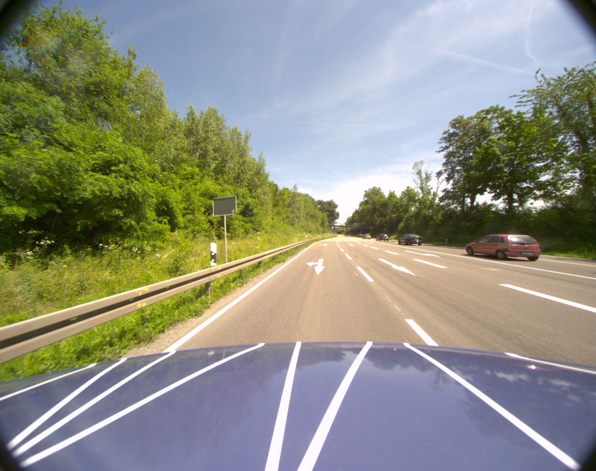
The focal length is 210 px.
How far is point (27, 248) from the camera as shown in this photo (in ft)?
16.2

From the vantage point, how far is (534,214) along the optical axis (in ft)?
71.5

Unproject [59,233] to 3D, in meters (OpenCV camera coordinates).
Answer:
(-6.95, -0.13, 6.07)

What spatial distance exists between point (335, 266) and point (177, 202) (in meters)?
8.62

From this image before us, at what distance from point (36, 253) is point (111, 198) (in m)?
2.88

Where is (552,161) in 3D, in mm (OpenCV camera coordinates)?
(25063, -7545, 20704)

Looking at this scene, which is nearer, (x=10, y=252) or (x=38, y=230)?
(x=10, y=252)

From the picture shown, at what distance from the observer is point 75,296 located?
421cm

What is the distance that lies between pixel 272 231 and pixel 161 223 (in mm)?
19027

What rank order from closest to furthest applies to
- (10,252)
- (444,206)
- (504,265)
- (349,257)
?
(10,252) < (504,265) < (349,257) < (444,206)

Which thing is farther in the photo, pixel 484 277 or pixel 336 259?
pixel 336 259

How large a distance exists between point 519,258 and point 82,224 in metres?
17.8

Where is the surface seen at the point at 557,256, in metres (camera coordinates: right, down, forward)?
(11.55, 0.82, 9.35)

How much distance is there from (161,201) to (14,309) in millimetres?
6585

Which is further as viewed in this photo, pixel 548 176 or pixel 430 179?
pixel 430 179

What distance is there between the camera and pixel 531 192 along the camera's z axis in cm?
2359

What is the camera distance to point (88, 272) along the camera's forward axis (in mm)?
5040

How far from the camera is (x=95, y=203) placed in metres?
5.67

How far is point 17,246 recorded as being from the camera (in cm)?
555

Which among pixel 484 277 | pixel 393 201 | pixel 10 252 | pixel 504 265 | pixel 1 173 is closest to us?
pixel 1 173

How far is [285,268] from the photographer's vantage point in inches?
404

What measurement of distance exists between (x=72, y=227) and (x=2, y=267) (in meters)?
1.64

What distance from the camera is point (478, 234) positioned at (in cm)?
2805
